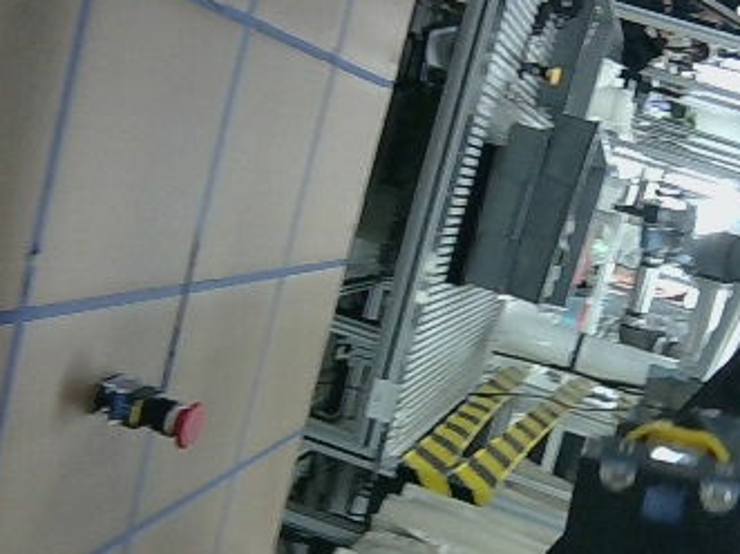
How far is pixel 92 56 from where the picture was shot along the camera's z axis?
701 mm

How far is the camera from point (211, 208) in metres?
0.929

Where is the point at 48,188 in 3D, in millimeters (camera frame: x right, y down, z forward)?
(-200, -55, 690)

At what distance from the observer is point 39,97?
2.162 feet

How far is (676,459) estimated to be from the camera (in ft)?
0.995

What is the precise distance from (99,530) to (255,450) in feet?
1.009

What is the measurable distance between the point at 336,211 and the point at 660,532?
953 mm

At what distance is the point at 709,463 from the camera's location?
0.303 meters

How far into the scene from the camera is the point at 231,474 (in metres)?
1.130

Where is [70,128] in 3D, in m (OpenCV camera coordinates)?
(-0.188, -0.094, 0.698)

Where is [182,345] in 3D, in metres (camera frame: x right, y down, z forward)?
(-0.163, 0.060, 0.941)

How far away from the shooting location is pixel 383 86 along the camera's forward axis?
4.151ft

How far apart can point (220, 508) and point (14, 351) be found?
477 mm

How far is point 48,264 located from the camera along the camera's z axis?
712 mm

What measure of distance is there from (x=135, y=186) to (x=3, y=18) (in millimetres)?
203

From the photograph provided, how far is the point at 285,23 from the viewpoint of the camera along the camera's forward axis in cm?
97.1

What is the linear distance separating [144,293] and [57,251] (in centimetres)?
14.1

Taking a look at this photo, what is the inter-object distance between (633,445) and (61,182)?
0.493 meters
